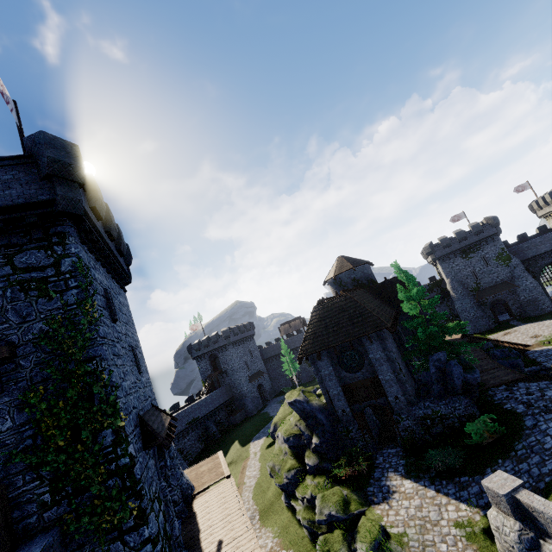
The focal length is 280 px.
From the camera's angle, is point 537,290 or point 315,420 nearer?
point 315,420

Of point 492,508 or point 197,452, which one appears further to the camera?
point 197,452

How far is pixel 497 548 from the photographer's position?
10586 millimetres

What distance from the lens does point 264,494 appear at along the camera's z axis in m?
23.5

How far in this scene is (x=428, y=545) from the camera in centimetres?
1175

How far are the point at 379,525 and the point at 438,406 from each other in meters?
7.56

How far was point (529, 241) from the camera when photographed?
4688 cm

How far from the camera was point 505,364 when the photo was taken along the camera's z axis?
2111 centimetres

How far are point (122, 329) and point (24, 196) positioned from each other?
719 cm

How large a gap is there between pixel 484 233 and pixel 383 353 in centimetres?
4170

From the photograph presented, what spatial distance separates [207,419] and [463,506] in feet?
143

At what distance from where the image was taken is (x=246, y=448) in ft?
122

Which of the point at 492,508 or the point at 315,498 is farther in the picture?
the point at 315,498

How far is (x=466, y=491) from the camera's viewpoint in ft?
42.7

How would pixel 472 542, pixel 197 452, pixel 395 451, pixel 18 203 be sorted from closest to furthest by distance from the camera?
pixel 18 203 → pixel 472 542 → pixel 395 451 → pixel 197 452

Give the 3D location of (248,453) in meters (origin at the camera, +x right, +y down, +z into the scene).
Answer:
(-3.47, 22.64, 35.25)

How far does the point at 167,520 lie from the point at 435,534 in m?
11.5

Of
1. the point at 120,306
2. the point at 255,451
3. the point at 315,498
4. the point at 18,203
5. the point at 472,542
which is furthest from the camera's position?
the point at 255,451

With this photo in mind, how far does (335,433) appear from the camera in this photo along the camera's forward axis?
19734 millimetres

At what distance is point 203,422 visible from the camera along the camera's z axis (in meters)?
47.1

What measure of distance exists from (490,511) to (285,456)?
13.8m

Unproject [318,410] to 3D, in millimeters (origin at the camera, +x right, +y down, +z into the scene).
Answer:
(3195, 10102, 20656)

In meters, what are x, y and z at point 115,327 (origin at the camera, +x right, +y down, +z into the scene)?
(-7.38, 2.35, 12.66)
